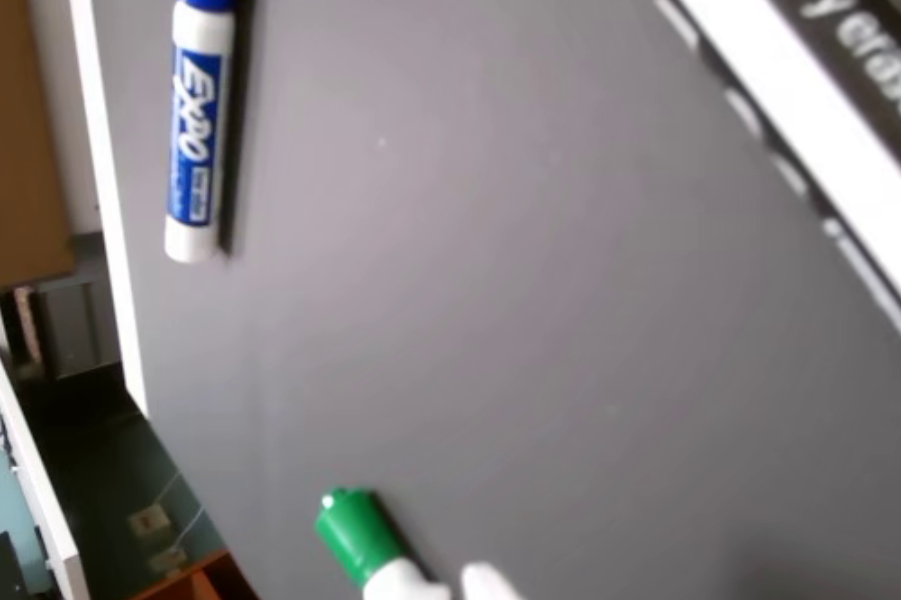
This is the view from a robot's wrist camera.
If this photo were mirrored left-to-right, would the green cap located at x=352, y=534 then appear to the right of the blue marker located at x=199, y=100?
No.
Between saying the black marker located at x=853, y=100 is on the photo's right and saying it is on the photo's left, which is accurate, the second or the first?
The first.
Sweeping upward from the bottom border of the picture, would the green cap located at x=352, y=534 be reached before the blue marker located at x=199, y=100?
Yes.
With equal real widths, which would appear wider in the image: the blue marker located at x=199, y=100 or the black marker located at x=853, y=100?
The black marker.
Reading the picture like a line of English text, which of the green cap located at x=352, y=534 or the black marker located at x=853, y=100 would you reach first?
The green cap.
